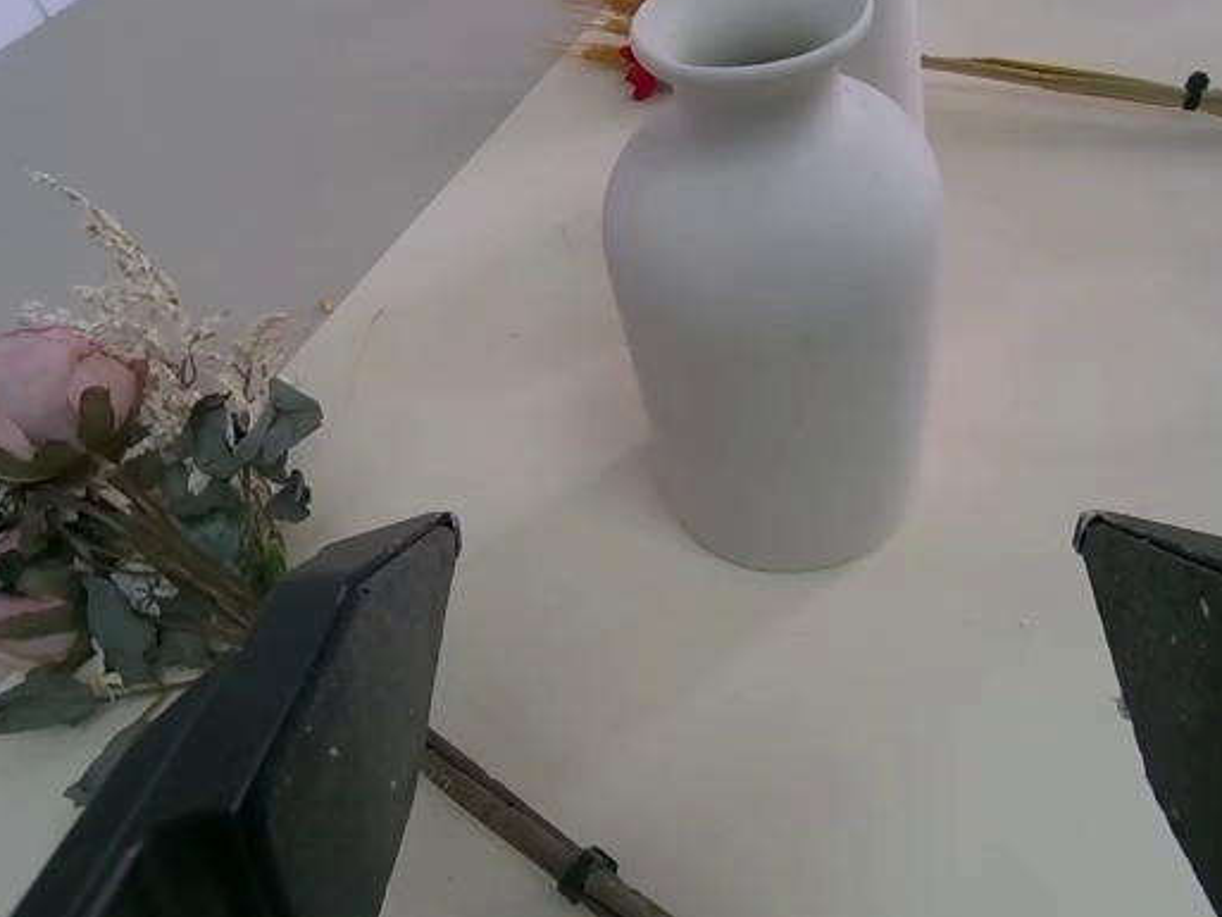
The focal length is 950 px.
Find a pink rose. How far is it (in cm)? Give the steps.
Location: (13, 391)
Edges: (12, 331), (44, 443)
Span in pixels = sqrt((44 - 12)^2 + (443 - 331)^2) = 116 px
Physical span ≈ 3.2 cm
Depth = focal length * physical span / span in pixels = 950 * 3.2 / 116 = 26.2 cm
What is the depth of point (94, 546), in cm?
25.0
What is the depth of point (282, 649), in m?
0.070
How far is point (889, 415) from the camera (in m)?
0.231
